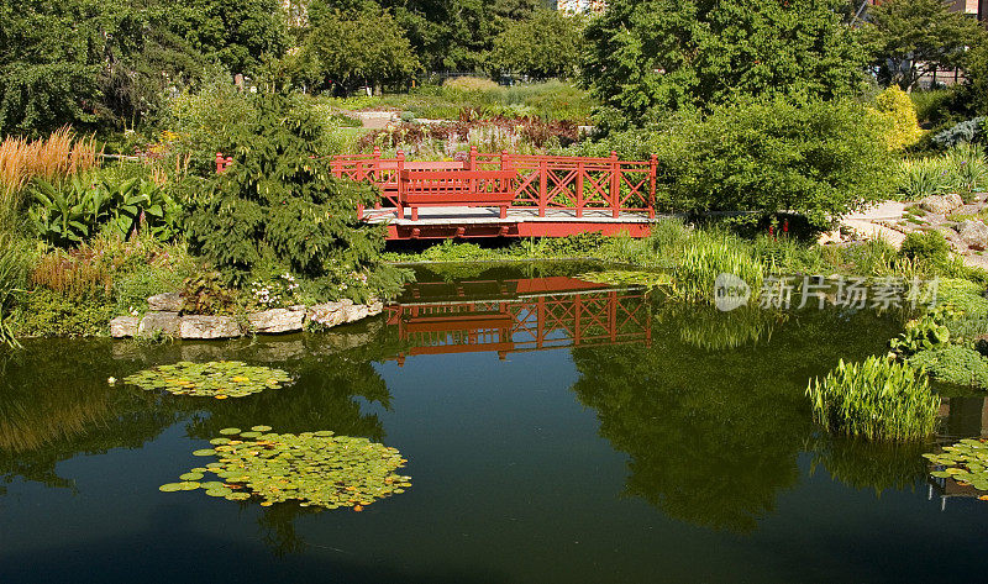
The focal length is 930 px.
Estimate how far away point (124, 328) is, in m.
10.992
